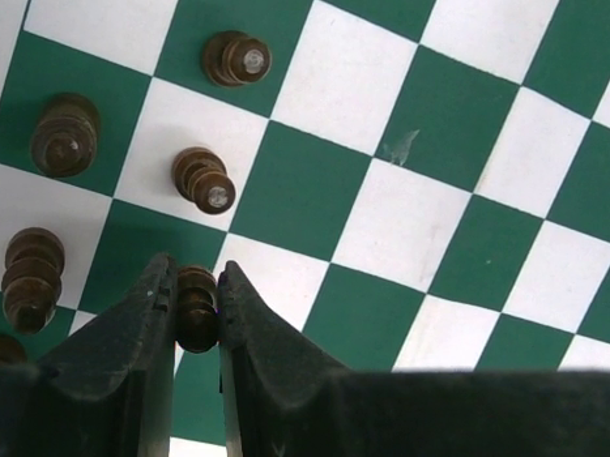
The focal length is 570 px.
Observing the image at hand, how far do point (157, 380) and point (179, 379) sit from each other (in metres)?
0.102

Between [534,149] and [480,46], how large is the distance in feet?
0.139

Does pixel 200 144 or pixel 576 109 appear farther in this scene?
pixel 576 109

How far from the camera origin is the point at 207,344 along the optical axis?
0.131 meters

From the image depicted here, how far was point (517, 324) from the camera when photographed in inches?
8.93

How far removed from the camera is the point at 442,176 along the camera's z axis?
7.69 inches

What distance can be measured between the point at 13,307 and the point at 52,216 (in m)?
0.040

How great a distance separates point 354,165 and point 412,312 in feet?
0.194

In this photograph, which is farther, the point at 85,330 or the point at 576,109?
the point at 576,109

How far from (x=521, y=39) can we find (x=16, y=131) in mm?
158

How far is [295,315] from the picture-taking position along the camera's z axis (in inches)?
7.55

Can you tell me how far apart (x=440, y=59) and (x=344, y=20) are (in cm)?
3.5

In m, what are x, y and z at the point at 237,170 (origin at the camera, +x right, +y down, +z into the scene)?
(-0.021, -0.017, 0.169)

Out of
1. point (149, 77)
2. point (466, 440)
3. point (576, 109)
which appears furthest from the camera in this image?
point (576, 109)

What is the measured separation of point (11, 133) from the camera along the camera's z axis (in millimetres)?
143

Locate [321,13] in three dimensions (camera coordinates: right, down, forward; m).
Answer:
(0.005, -0.062, 0.165)

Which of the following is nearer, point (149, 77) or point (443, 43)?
point (149, 77)

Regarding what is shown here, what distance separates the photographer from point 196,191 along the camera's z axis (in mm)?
143

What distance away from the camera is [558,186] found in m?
0.214

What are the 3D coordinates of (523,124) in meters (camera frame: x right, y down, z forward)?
(0.071, -0.035, 0.201)

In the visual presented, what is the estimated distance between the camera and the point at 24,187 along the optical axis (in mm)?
148

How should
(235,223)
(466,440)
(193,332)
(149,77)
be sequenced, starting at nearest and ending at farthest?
(466,440) < (193,332) < (149,77) < (235,223)

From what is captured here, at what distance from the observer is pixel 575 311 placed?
0.772 feet
